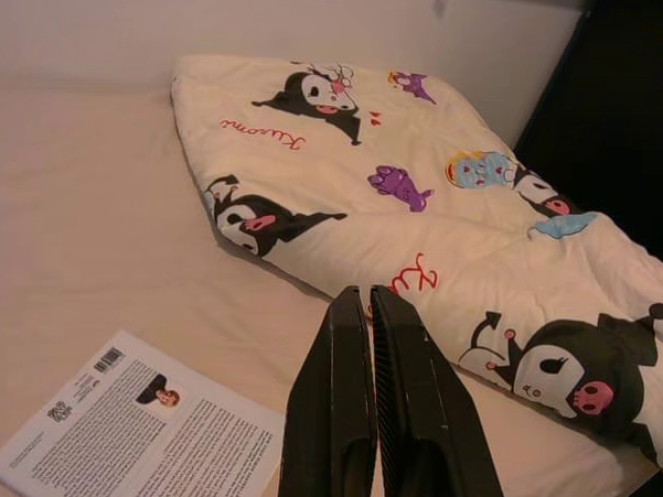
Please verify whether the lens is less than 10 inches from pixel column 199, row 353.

No.

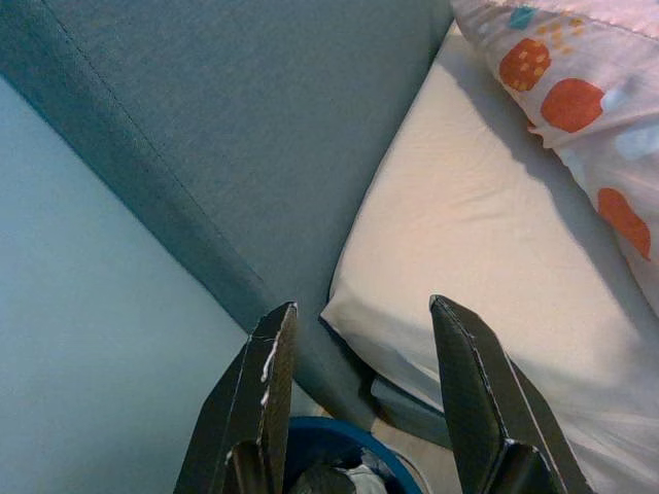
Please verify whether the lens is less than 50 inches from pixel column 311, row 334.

Yes.

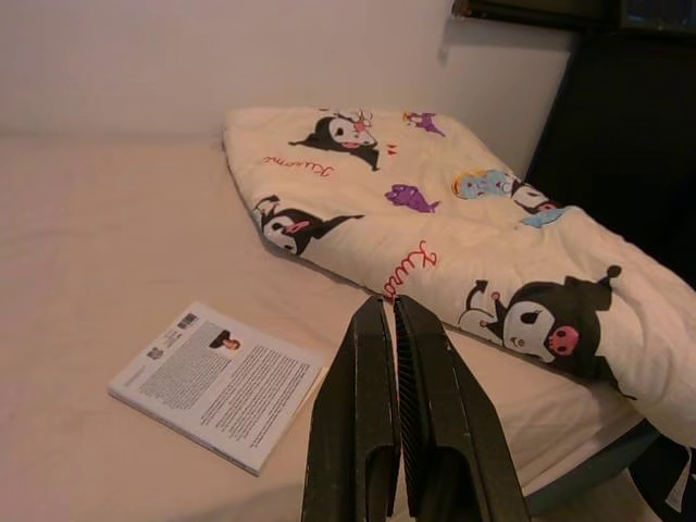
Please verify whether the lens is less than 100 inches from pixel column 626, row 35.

Yes.

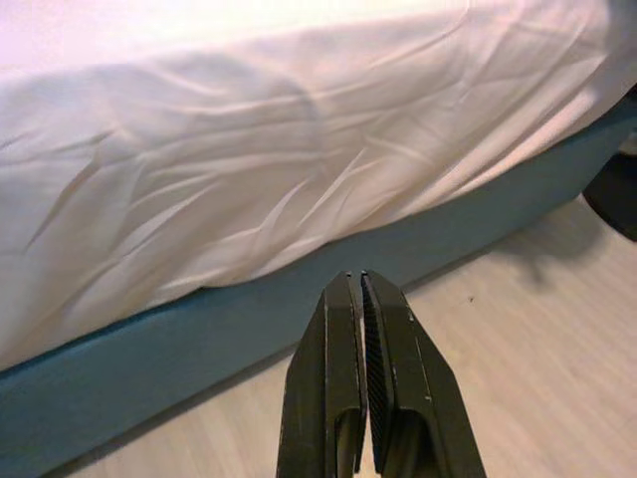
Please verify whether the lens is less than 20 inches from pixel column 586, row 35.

Yes.

